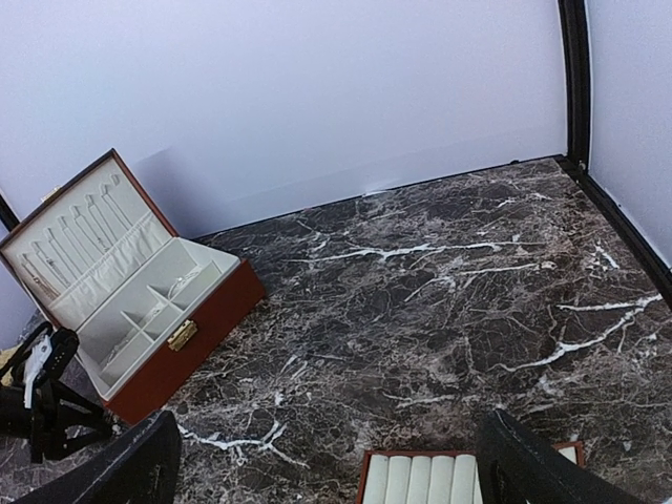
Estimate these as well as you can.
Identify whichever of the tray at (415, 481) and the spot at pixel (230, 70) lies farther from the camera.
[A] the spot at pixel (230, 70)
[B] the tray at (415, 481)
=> A
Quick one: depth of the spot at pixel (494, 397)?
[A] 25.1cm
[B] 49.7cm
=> A
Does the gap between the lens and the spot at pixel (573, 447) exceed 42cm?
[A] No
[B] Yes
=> A
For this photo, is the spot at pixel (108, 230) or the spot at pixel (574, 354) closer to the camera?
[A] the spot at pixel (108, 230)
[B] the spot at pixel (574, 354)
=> B
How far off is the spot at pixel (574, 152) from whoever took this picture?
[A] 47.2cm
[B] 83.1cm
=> A
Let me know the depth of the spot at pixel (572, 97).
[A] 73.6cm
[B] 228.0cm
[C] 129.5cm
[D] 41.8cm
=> D
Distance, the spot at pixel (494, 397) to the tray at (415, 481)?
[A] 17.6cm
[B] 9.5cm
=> B
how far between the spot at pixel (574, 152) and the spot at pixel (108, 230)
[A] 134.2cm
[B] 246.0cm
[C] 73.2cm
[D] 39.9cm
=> C
